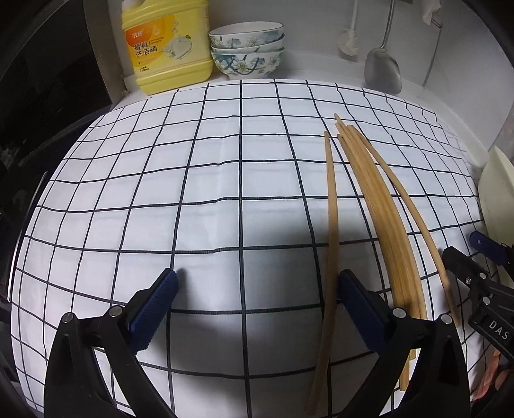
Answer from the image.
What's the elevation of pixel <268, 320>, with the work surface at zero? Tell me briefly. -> Pixel <268, 320> is 0.000 m above the work surface.
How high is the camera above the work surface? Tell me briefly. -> The lens's height over the work surface is 0.116 m.
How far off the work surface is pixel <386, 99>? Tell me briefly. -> Pixel <386, 99> is 0.017 m above the work surface.
